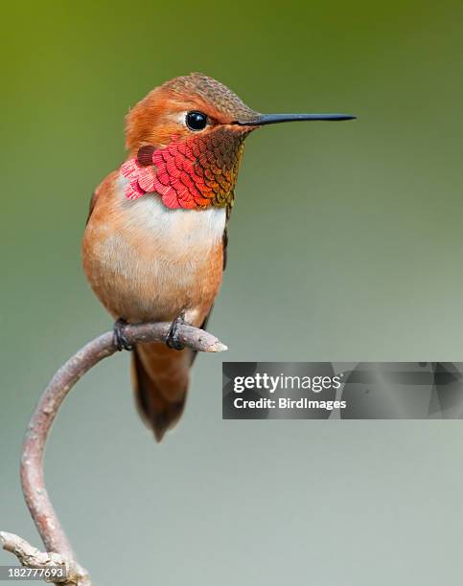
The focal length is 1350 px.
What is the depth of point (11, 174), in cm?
35.2
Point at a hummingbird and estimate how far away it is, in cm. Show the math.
Position in the image: (169, 225)
Edge pixels: (154, 435), (197, 73)
Apparent size = sqrt((197 - 154)^2 + (435 - 73)^2) = 365 px
Physical size: about 6.8 cm
Depth = focal length * physical size / apparent size = 1350 * 6.8 / 365 = 25.2 cm
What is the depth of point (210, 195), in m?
0.246
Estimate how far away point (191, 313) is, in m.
0.264
